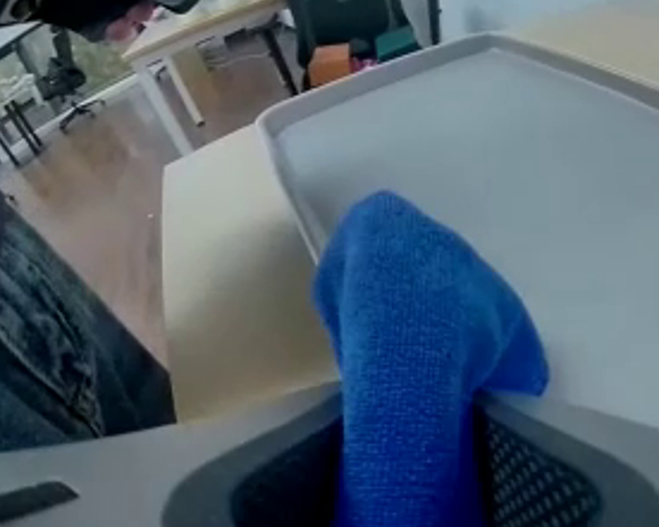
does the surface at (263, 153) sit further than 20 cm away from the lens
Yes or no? yes
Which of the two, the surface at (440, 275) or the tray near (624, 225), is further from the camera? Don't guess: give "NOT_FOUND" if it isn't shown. the tray near (624, 225)
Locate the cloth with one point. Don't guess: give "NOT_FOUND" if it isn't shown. (399, 320)
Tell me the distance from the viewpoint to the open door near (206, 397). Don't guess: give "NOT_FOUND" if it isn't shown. NOT_FOUND
